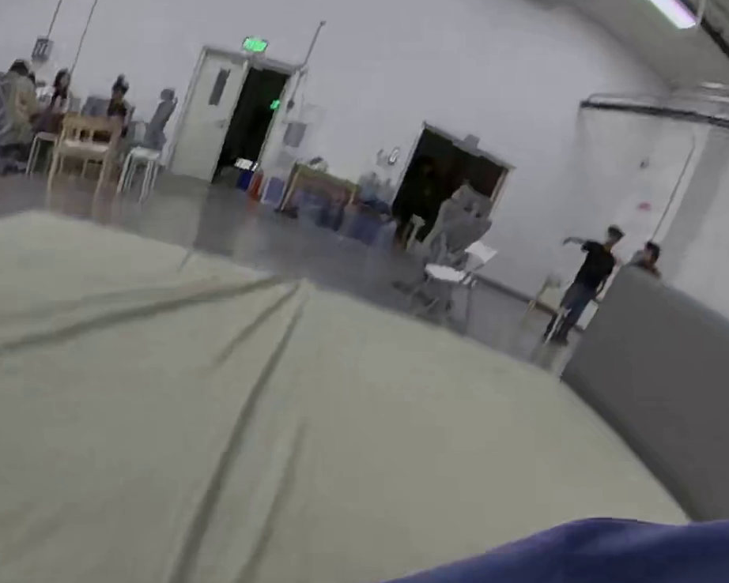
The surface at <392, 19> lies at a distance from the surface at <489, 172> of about 292 centimetres.
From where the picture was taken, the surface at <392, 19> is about 635 centimetres away.
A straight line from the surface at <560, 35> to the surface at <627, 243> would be 384 centimetres long.
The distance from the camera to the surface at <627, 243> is 743 centimetres.
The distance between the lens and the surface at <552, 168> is 747 centimetres.
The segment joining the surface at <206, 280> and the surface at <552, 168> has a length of 768 centimetres.
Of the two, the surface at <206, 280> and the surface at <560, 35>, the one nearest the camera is the surface at <206, 280>.
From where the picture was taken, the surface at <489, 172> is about 737 centimetres away.
